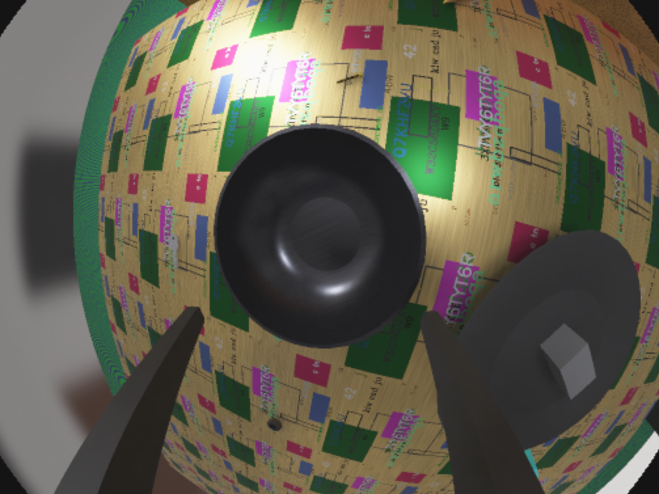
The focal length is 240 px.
the point at (322, 359) depth estimate (cm) ... 21
distance the bowl @ (320, 236) to the key @ (174, 248) (cm) ... 18
Euclidean the block @ (566, 359)–the plate @ (541, 311) (cm) ... 5
real distance the nut @ (274, 423) to the point at (396, 87) (cm) ... 37
the bowl @ (320, 236) range from camera (cm) ... 19
camera range to the nut @ (274, 423) (cm) ... 23
farther from camera (the plate @ (541, 311) vs the block @ (566, 359)) ... plate
